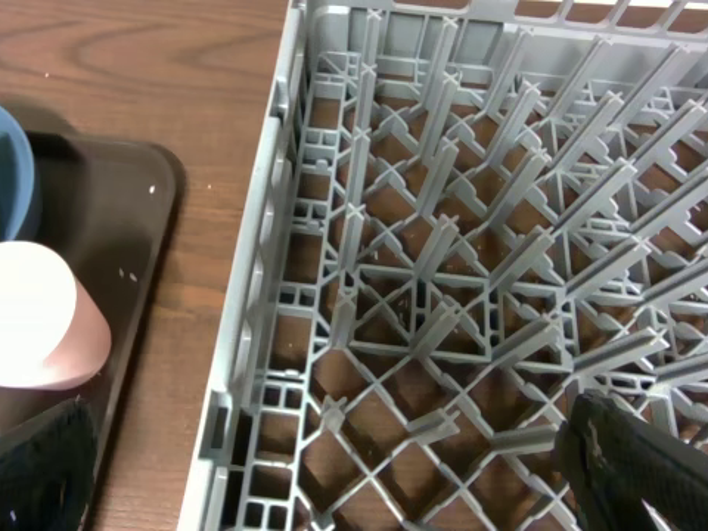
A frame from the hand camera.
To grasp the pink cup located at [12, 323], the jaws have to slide left.
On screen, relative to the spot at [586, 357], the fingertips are lower.
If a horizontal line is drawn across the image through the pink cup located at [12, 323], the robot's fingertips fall below it.
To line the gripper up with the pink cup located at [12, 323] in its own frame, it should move 15.7 centimeters to the left and 5.6 centimeters down.
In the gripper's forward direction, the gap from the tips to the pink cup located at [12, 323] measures 13.2 centimeters.
